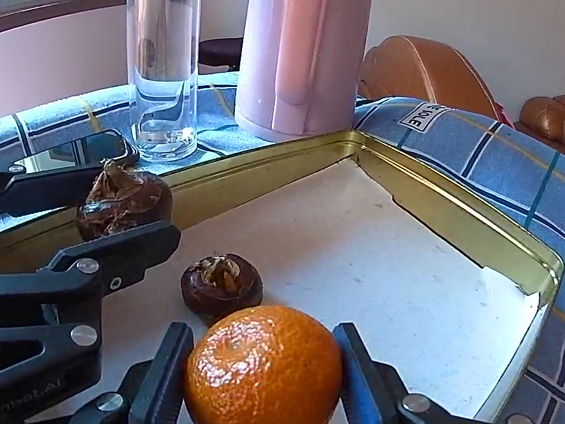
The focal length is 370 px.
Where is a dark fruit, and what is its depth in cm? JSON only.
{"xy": [220, 285], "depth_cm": 17.2}
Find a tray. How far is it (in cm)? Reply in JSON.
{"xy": [309, 210], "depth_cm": 25.7}
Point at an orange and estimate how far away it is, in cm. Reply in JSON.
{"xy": [263, 377], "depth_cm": 8.4}
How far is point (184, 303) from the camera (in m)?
0.186
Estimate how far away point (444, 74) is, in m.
1.058
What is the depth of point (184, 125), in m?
0.318
